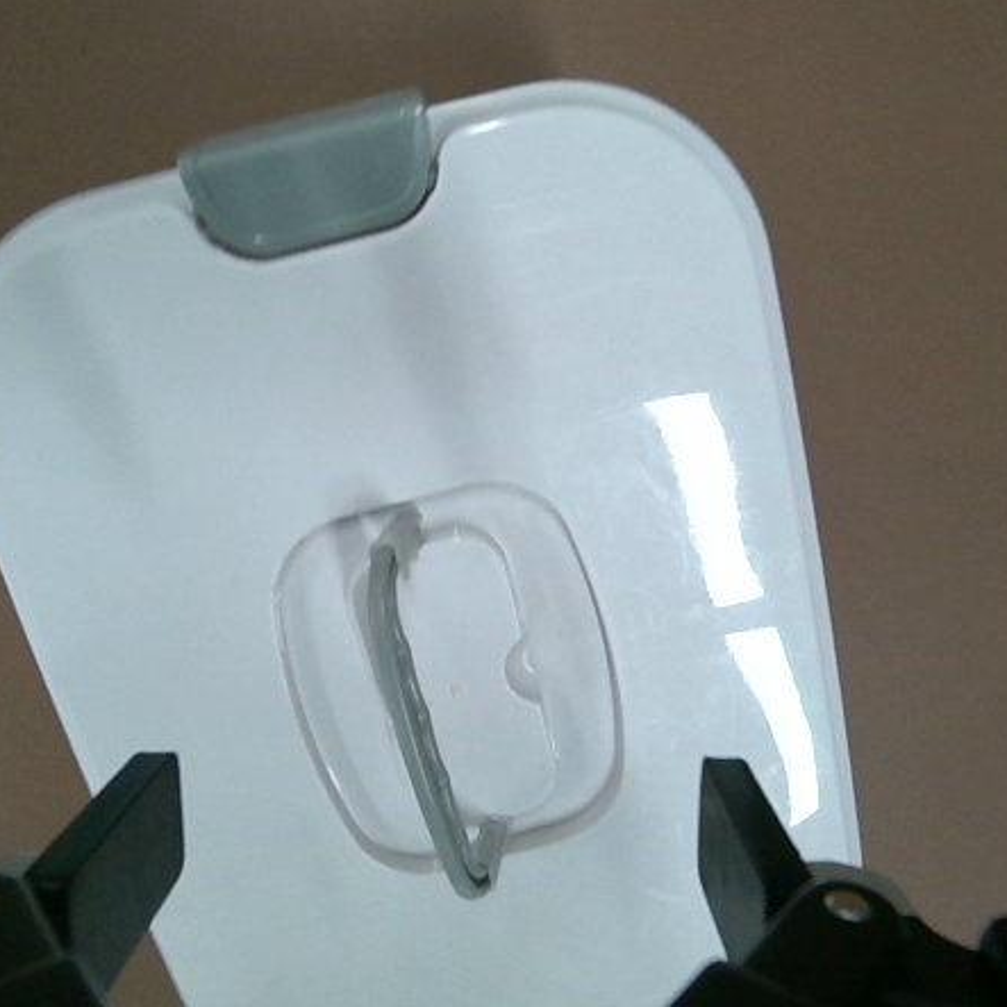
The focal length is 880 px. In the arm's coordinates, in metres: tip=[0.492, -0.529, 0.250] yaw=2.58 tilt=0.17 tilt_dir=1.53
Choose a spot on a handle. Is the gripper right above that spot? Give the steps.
Handle: pixel (408, 701)
Spot straight below the gripper: (431, 605)
Gap right in the picture ≈ -0.008 m
Gap up in the picture ≈ -0.029 m
Picture right, in the arm's axes = (cos(yaw), sin(yaw)) = (cos(2.58), sin(2.58)) = (-0.846, 0.533)
Picture up, in the arm's axes = (-sin(yaw), cos(yaw)) = (-0.533, -0.846)
Move = gap right × picture right + gap up × picture up = -0.008 × (-0.846, 0.533) + (-0.029) × (-0.533, -0.846) = (0.022, 0.020) m
Goal = tip + move = (0.492, -0.529) + (0.022, 0.020) = (0.514, -0.509) m
Length of the move = √(0.022² + 0.020²) = 0.030 m
Lined up (within 0.02 m)? 0.030 ≥ 0.02, so no
